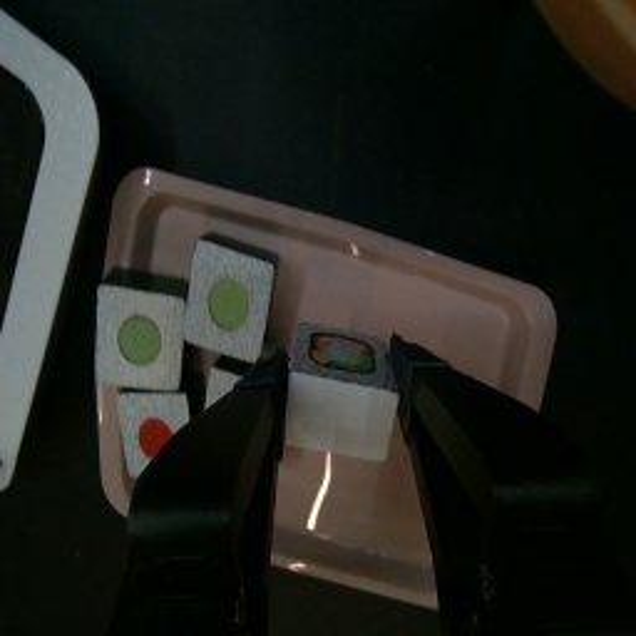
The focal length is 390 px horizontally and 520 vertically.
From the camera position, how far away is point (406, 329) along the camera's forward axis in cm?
18.5

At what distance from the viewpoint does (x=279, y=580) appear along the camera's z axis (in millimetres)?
224

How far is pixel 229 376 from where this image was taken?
0.172 m

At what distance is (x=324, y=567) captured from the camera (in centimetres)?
20.8

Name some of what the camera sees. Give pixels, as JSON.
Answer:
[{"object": "pink rectangular plate", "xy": [473, 311]}, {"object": "dark filling", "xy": [344, 351]}]

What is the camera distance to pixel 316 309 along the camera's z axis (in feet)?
0.606
